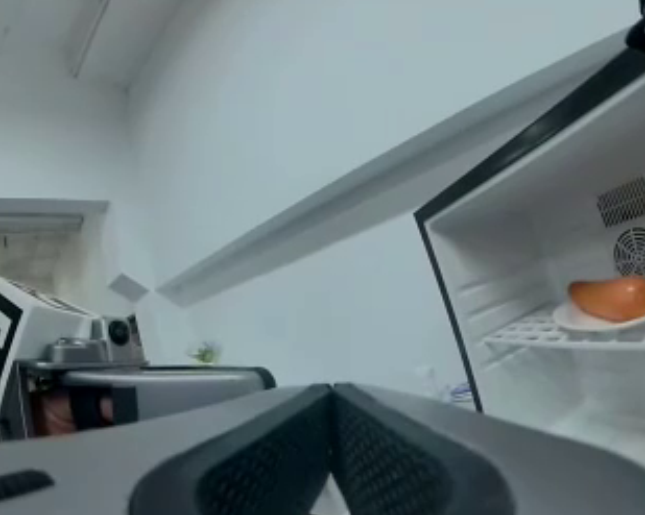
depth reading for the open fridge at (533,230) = 1.6 feet.
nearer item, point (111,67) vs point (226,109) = Point (226,109).
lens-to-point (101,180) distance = 5.4 feet.
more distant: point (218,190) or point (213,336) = Point (213,336).
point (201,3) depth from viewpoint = 4.1 feet.
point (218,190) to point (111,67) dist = 4.5 feet.
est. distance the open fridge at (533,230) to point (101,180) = 6.9 feet.
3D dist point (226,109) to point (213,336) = 3.7 feet.
